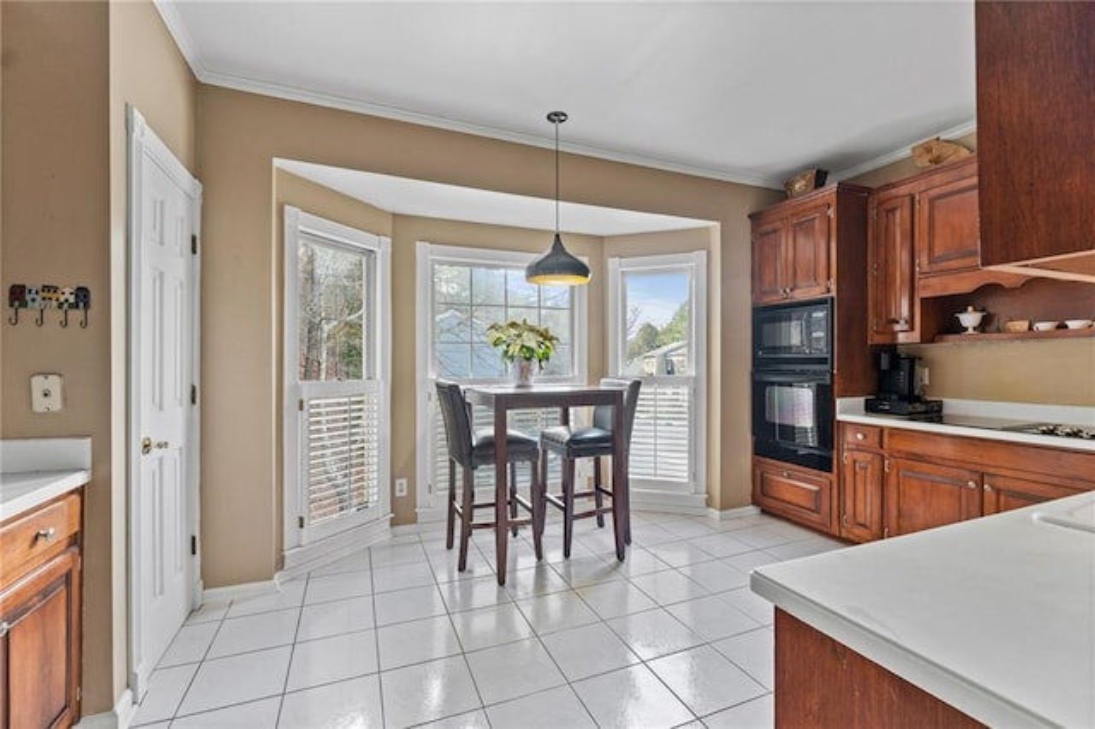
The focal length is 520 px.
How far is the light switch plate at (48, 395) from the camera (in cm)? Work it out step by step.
Edges: (46, 373), (46, 413)
True size ≈ 12.9 cm
Size in the image = 413 - 373 = 40 px
Depth = focal length * true size / size in the image = 520 * 12.9 / 40 = 167.7 cm
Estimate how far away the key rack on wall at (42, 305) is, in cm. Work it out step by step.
Edges: (7, 303), (91, 306)
True size ≈ 27.3 cm
Size in the image = sqrt((91 - 7)^2 + (306 - 303)^2) = 84 px
Depth = focal length * true size / size in the image = 520 * 27.3 / 84 = 169.0 cm
